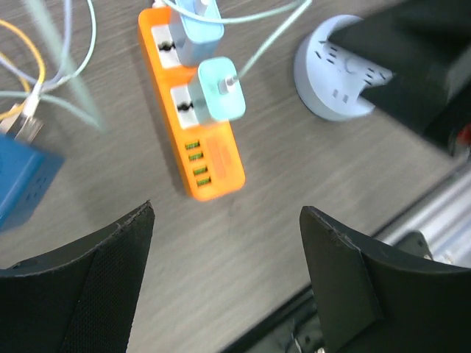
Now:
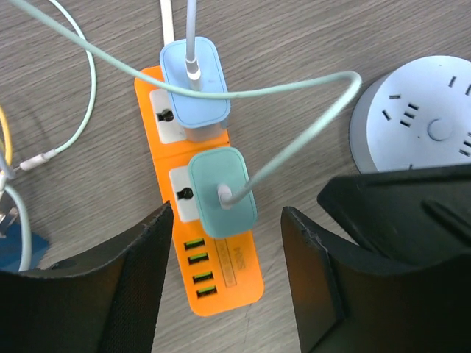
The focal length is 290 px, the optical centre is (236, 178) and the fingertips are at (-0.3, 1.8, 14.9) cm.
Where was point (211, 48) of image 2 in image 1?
out of view
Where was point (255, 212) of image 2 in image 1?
[244, 102]
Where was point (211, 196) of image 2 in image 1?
[216, 88]
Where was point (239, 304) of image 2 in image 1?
[228, 190]
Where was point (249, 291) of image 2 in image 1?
[235, 180]
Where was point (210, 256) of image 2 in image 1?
[204, 153]
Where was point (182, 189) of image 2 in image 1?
[181, 104]
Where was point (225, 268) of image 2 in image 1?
[216, 162]
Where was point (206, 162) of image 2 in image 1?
[211, 65]
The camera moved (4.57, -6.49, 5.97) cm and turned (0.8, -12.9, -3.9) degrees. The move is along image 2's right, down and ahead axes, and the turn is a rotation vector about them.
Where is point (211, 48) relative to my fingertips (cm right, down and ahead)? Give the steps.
In image 1: out of view, so can't triangulate
Estimated depth ≈ 13.5 cm
Right of the camera = (x - centre x) × depth / focal length = (211 - 236) × 13.5 / 290 = -1.2 cm
Down from the camera = (y - centre y) × depth / focal length = (48 - 178) × 13.5 / 290 = -6.1 cm
From the fingertips = (right, down, depth) - fingertips = (-1.2, -6.1, 13.5) - (-0.3, 1.8, 14.9) = (-0.9, -7.9, -1.4) cm
Would closing now pinch that exact spot? no
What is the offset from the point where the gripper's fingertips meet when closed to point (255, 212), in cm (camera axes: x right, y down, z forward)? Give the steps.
In image 1: (244, 102)
Lens distortion: small
With the camera's turn undone = (244, 102) rotated by (-0.8, 12.9, 3.9) degrees = (316, 107)
Shift in y = 107 - 212 = -105 px
Pixels from centre = 107 - 178 = -71 px
Depth = (focal length × move down - pixels from centre × move ahead) / shift = (290 × (-6.49) - (-71) × 5.97) / (-105) = (-1882.1 - (-423.87)) / (-105) = -1458.23 / (-105) = 13.9 cm
Right of the camera = (x - centre x) × depth / focal length = (255 - 236) × 13.9 / 290 = 0.9 cm
Down from the camera = (y - centre y) × depth / focal length = (212 - 178) × 13.9 / 290 = 1.6 cm
From the fingertips = (right, down, depth) - fingertips = (0.9, 1.6, 13.9) - (-0.3, 1.8, 14.9) = (1.2, -0.2, -1.0) cm
Would closing now pinch that exact spot? yes
